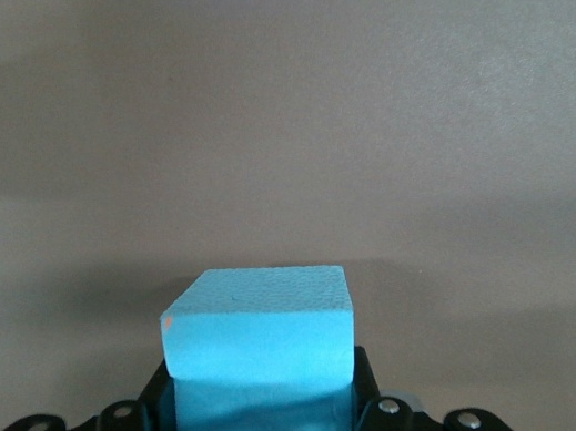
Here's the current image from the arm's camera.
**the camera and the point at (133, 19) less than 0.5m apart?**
Yes.

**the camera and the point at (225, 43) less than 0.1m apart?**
No.

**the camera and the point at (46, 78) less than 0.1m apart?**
No.

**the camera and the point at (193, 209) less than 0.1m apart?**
No.

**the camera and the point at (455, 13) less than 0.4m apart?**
Yes.

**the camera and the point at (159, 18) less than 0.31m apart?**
Yes.

